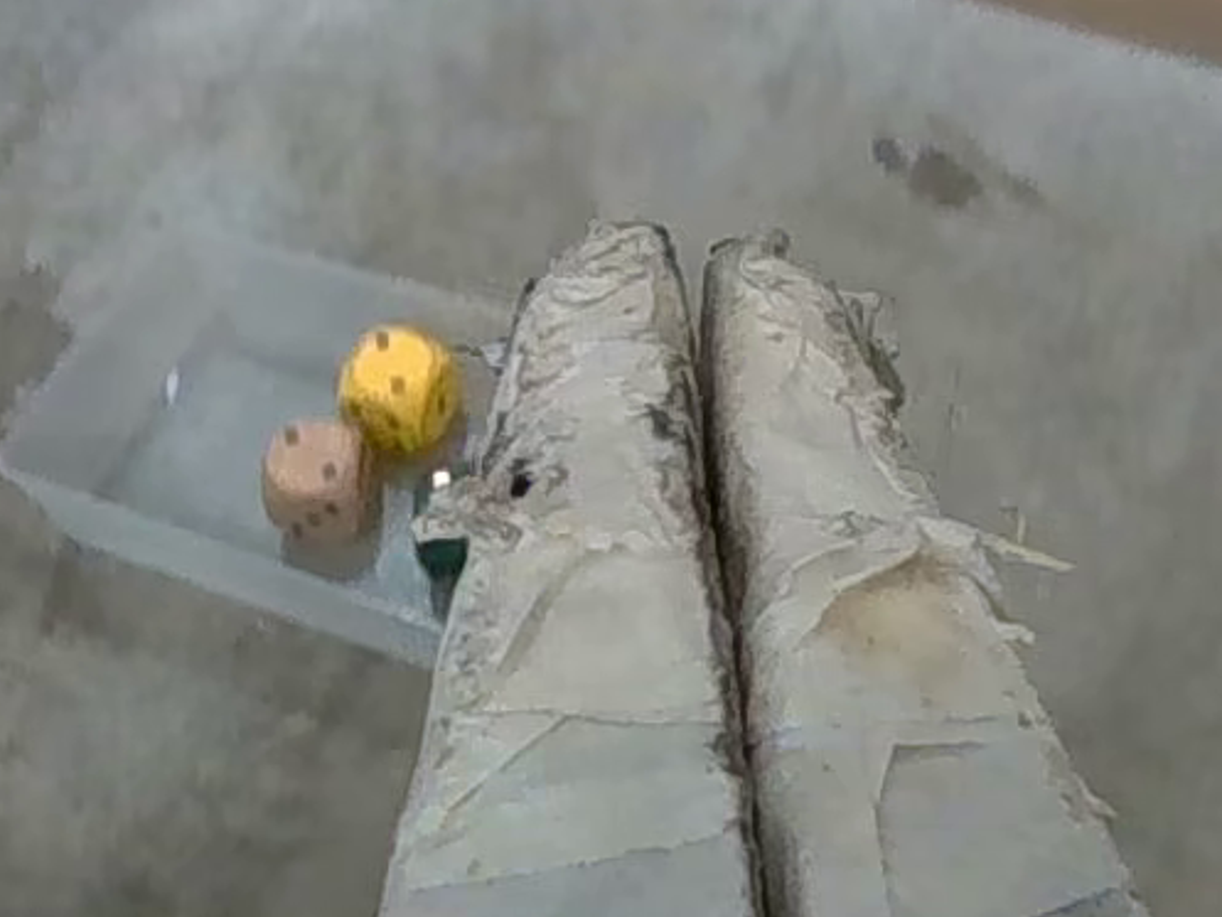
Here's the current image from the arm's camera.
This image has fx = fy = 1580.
Width-wise, the yellow die comes in at 0.06m.
The camera is separated from the yellow die by 0.82m.
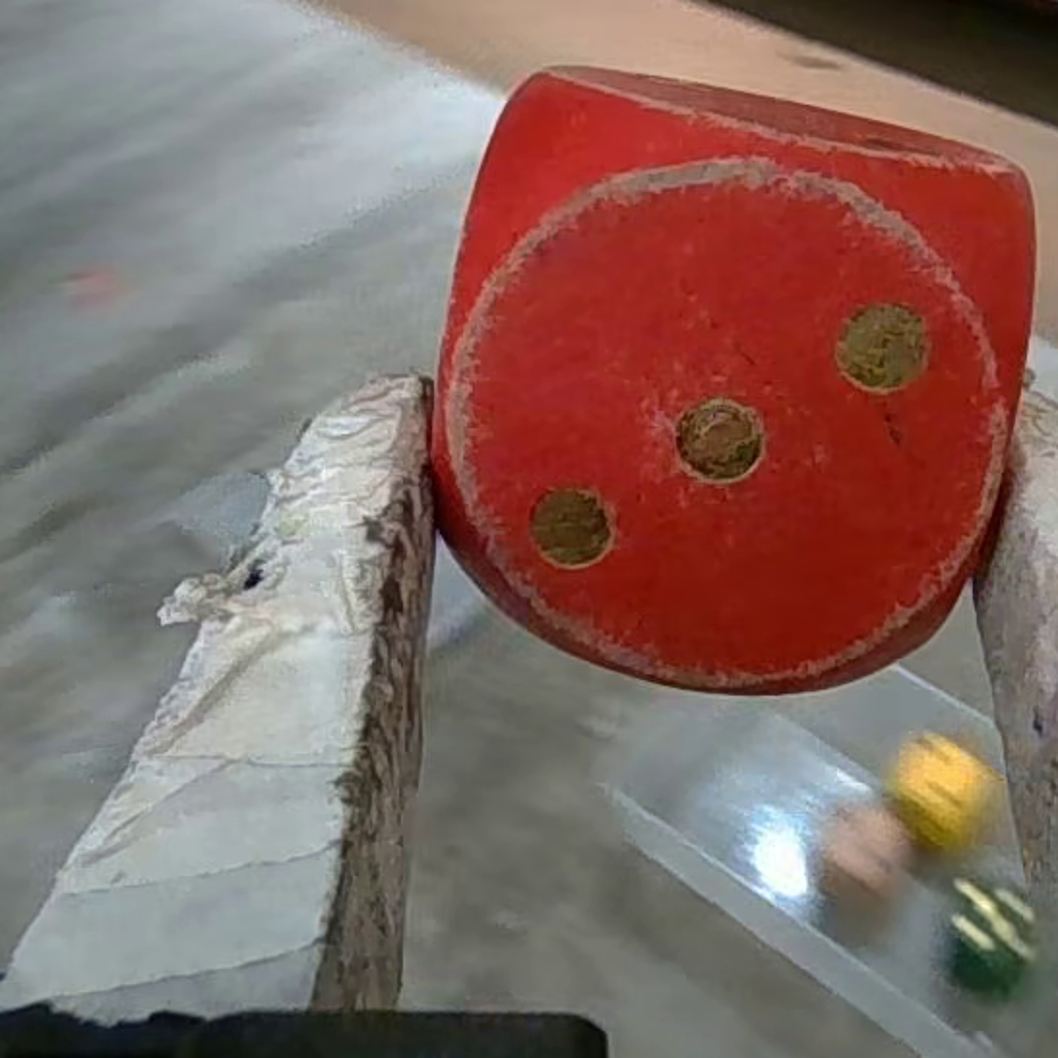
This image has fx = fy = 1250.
The camera is separated from the green die located at <989, 907> by 0.68m.
